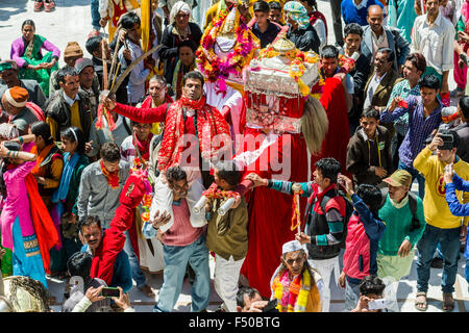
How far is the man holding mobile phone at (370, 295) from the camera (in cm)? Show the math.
Edges: (369, 275), (369, 311)
Physical size across the view: about 24.9 cm
Apparent size = 311 - 275 = 36 px
Focal length: about 1510 px
Distance from the camera = focal length * physical size / apparent size = 1510 * 24.9 / 36 = 1044.4 cm
